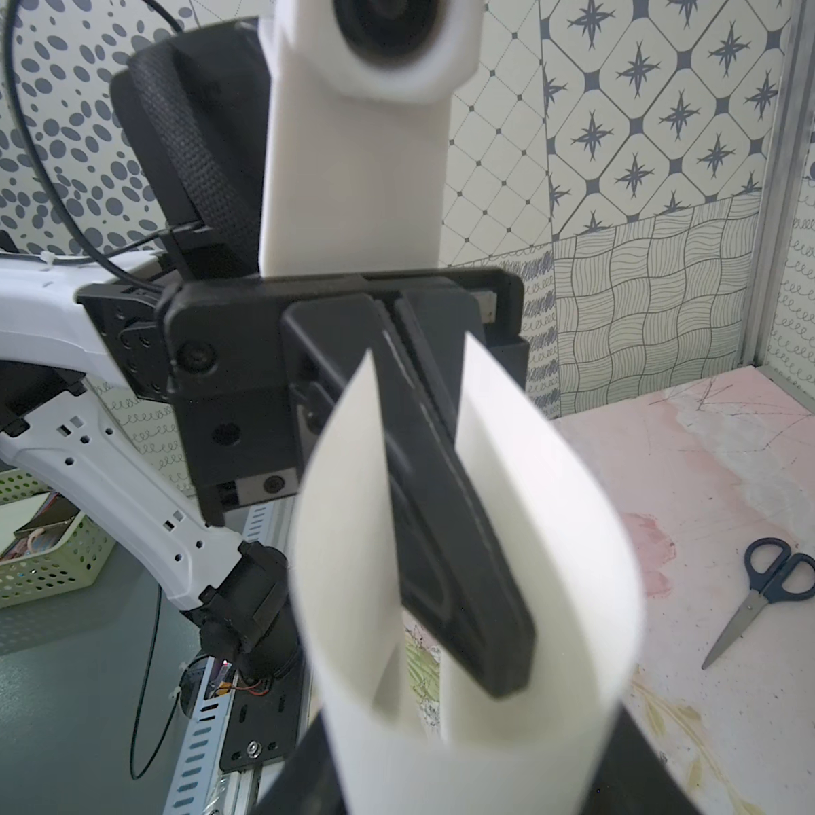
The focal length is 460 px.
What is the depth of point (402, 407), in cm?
8.5
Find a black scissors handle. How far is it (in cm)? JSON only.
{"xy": [766, 581], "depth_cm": 47.3}
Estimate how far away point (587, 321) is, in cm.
72.3
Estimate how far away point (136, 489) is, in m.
0.389
